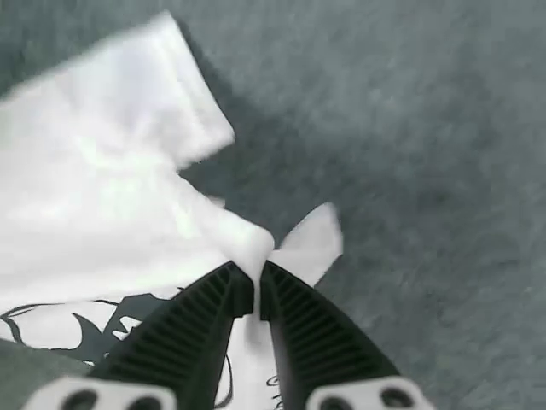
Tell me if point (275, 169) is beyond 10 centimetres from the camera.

Yes.

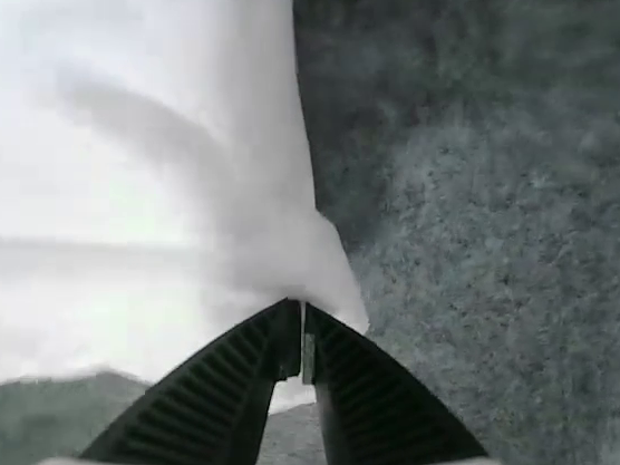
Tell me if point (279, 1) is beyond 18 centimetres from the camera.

No.

